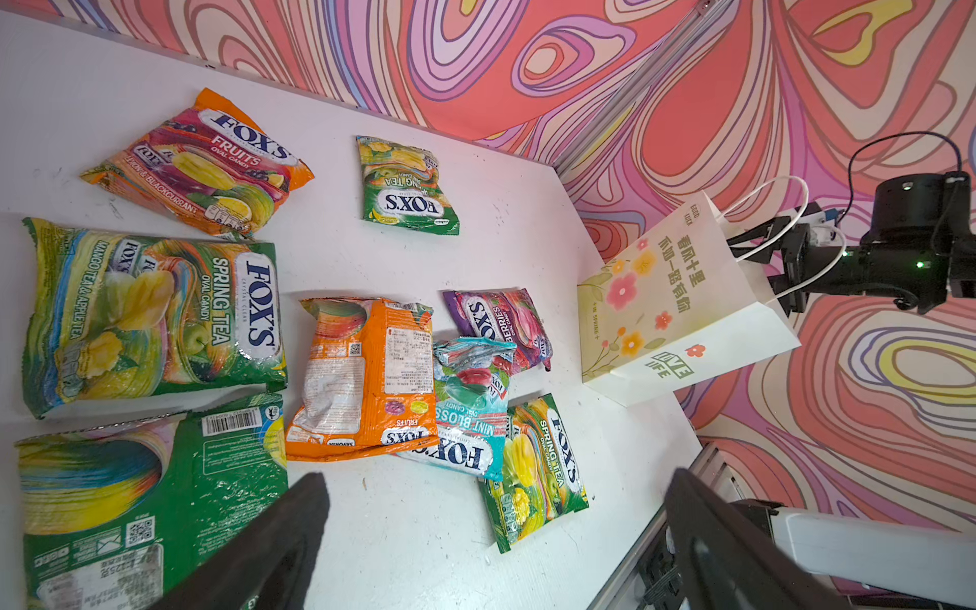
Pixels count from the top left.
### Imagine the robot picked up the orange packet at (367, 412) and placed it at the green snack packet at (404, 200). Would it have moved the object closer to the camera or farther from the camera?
farther

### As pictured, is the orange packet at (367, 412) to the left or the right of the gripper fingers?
left

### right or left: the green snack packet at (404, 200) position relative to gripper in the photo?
left

